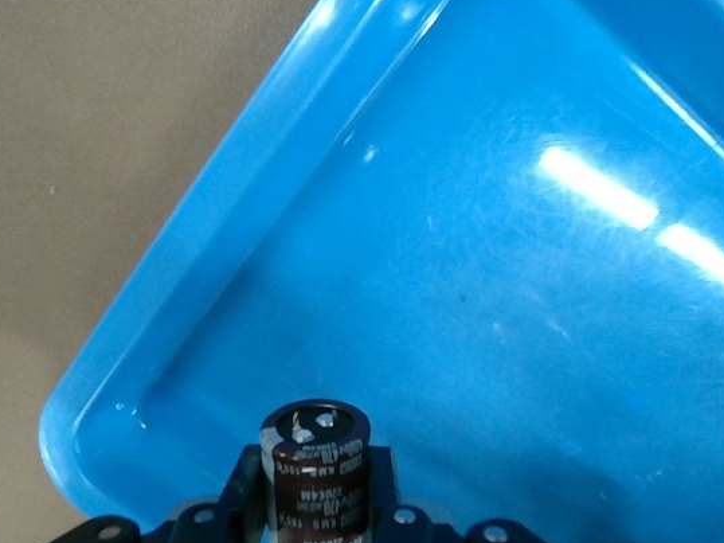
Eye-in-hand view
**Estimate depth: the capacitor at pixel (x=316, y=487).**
13.0 centimeters

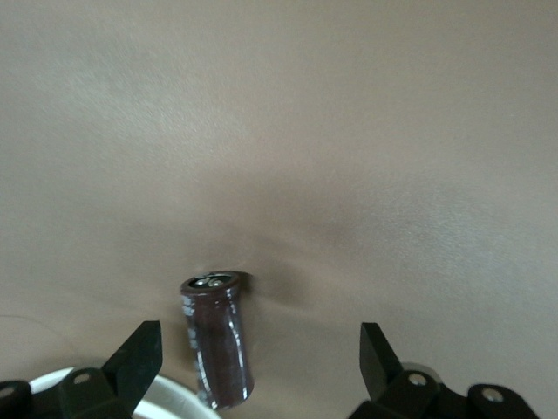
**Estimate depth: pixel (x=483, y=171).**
18.2 centimeters

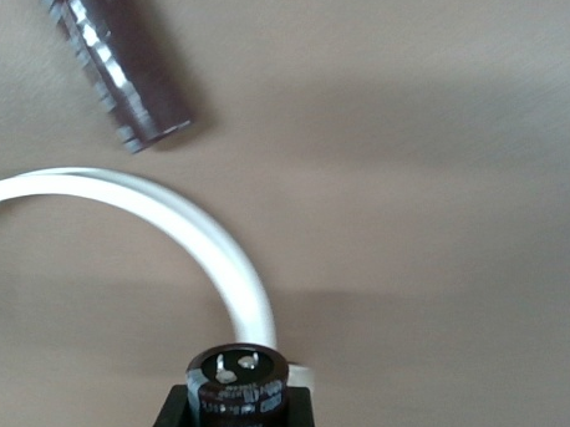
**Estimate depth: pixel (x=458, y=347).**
22.3 centimeters

